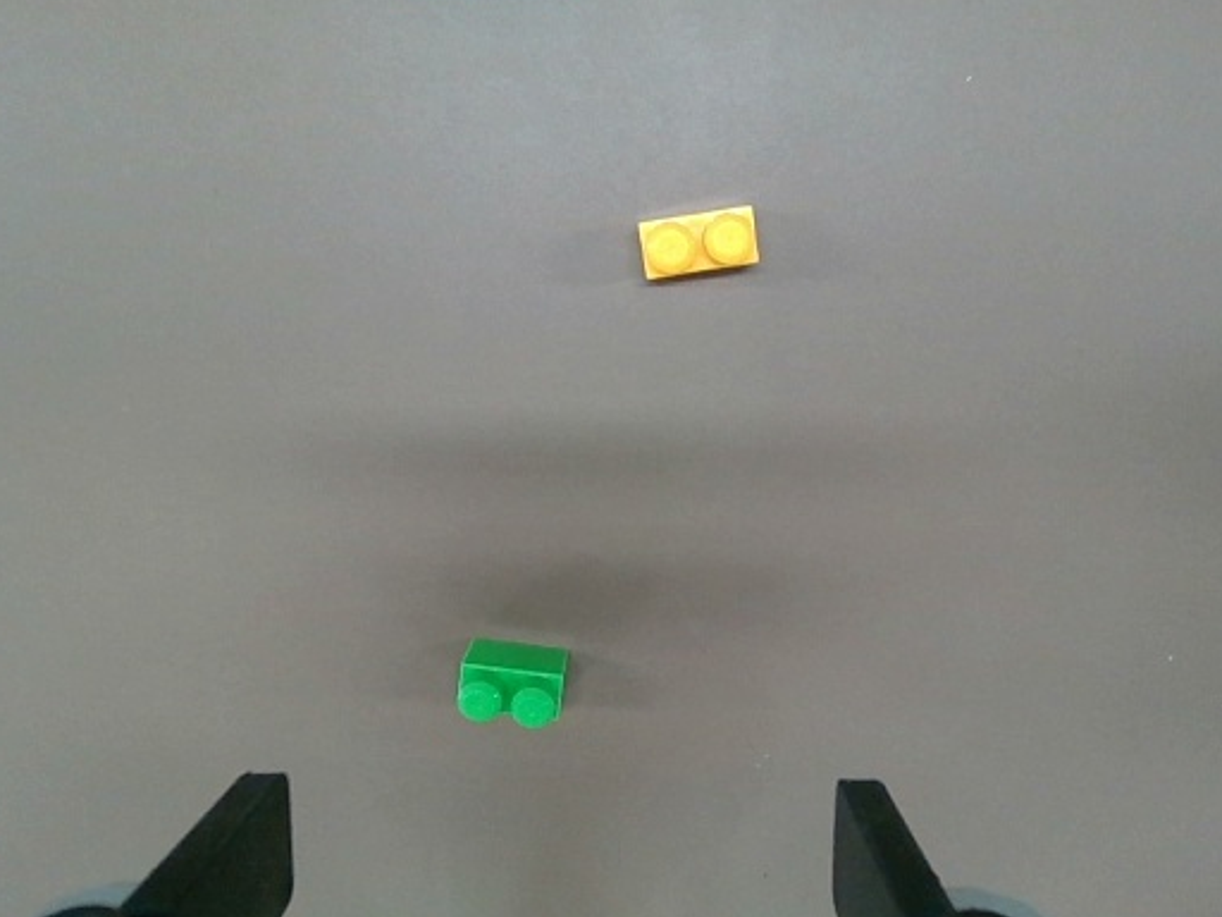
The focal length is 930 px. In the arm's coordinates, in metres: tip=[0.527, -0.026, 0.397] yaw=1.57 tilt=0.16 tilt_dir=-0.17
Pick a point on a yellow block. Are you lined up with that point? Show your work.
Yellow block: pixel (700, 242)
Spot straight below the gripper: (625, 391)
Error right in the image ~ 0.043 m
Error up in the image ~ 0.085 m
Image right, in the arm's axes = (cos(yaw), sin(yaw)) = (cos(1.57), sin(1.57)) = (0.001, 1.000)
Image up, in the arm's axes = (-sin(yaw), cos(yaw)) = (-1.000, 0.001)
Move = error right * image right + error up * image up = 0.043 * (0.001, 1.000) + 0.085 * (-1.000, 0.001) = (-0.085, 0.043) m
Goal = tip + move = (0.527, -0.026) + (-0.085, 0.043) = (0.442, 0.017) m
Distance to move = sqrt((-0.085)**2 + 0.043**2) = 0.095 m
Lined up (within 0.02 m)? 0.095 >= 0.02, so no
